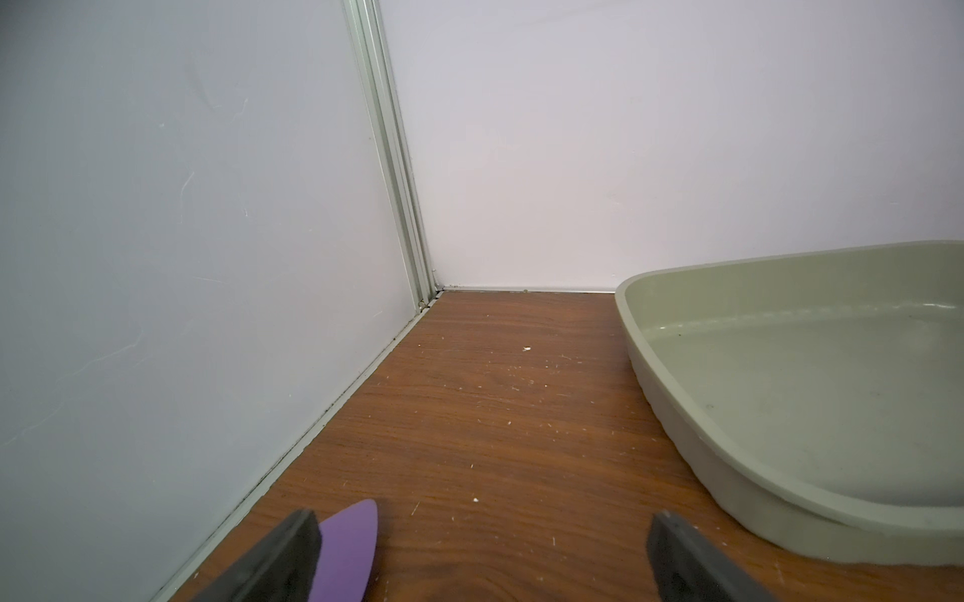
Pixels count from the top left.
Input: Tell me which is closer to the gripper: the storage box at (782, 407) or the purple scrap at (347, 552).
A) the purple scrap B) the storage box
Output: A
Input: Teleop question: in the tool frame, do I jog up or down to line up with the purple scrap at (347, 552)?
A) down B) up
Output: A
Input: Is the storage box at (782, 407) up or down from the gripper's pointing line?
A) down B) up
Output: A
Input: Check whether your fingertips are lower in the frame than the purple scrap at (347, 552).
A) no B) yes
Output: A
